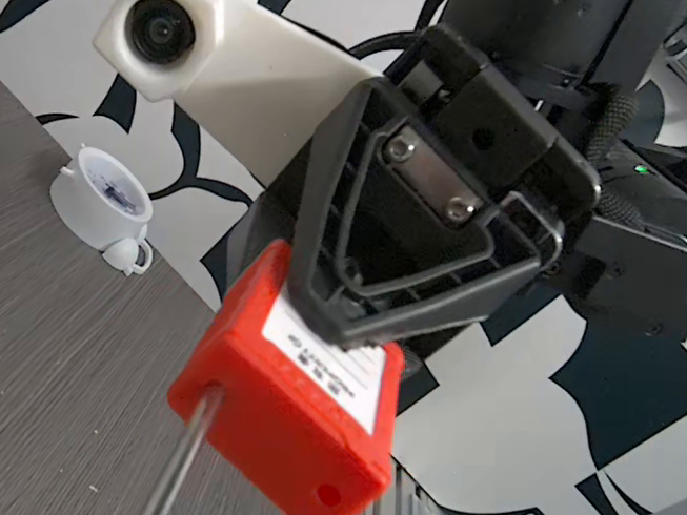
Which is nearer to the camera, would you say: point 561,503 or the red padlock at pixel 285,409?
the red padlock at pixel 285,409
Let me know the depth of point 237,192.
Around 0.729 m.
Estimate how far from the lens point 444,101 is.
0.210 m or so.
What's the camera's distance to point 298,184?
Roughly 0.217 m from the viewpoint.
